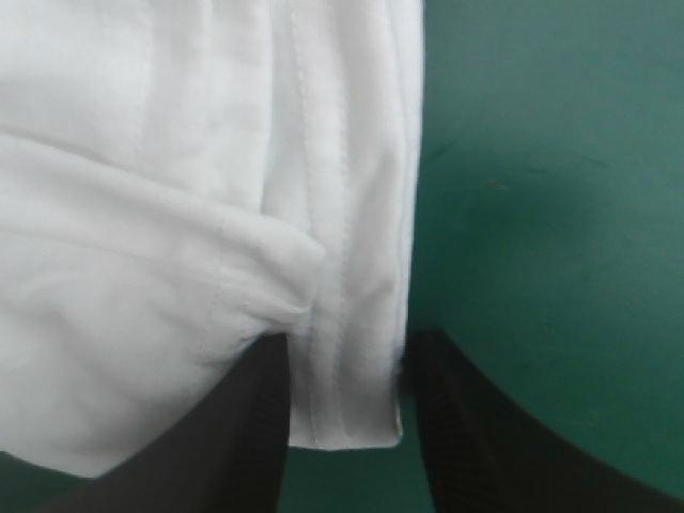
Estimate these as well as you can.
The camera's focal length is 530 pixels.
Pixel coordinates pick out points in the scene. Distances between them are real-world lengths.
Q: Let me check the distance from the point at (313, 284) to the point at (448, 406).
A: 1.3 in
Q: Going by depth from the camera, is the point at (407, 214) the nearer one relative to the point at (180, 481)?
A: no
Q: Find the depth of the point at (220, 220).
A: 3.8 in
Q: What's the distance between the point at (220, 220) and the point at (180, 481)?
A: 1.8 in
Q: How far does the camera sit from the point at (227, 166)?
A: 3.8 in
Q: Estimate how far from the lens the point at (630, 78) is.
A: 3.5 in
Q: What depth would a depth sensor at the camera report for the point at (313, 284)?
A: 4.1 in
